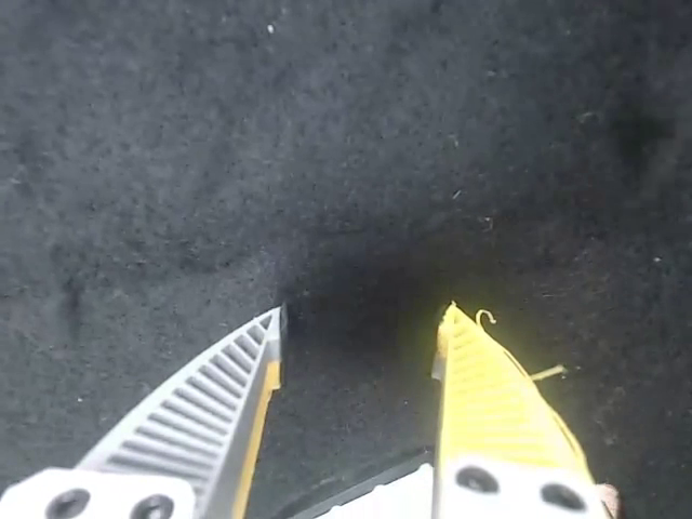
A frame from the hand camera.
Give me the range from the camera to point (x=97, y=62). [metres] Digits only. 0.10
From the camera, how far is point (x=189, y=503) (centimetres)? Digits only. 7
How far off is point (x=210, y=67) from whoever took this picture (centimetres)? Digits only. 10
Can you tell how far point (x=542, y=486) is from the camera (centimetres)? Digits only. 7
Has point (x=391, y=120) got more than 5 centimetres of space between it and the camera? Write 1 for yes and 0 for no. 1
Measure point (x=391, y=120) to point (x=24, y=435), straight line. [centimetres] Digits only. 13
